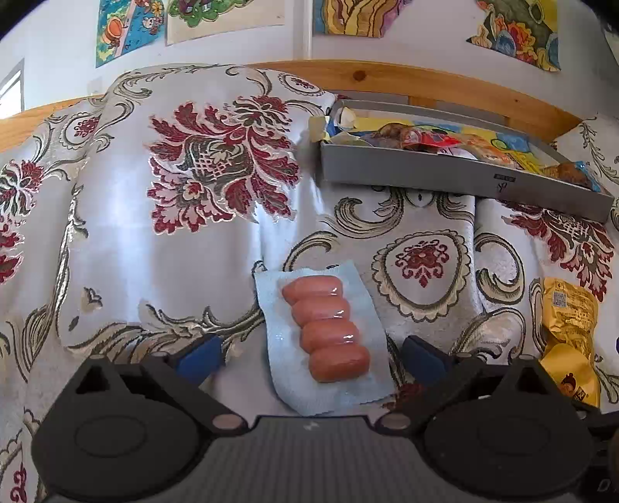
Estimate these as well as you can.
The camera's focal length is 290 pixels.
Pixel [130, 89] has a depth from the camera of 0.224 m.
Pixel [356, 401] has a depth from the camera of 0.133 m.
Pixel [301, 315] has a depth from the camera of 0.152 m.
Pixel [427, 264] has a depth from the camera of 0.175 m.
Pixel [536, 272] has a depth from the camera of 0.170 m.
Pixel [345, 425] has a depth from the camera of 0.058 m.
